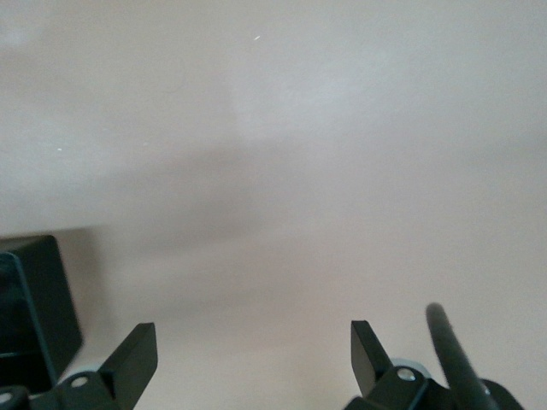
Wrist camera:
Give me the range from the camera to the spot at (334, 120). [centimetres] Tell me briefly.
In this image, the depth of the spot at (334, 120) is roughly 53.0 centimetres.
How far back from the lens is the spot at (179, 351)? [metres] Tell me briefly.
Looking through the camera, the spot at (179, 351) is about 0.628 metres away.
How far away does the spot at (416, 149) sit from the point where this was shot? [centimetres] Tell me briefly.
Looking through the camera, the spot at (416, 149) is about 54.4 centimetres away.
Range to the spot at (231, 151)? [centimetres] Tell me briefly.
From the viewpoint of this photo, the spot at (231, 151) is 54.0 centimetres away.
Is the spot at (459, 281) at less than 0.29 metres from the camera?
No
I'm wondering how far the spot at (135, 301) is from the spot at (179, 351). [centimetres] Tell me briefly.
The distance from the spot at (179, 351) to the spot at (135, 301) is 12.9 centimetres.
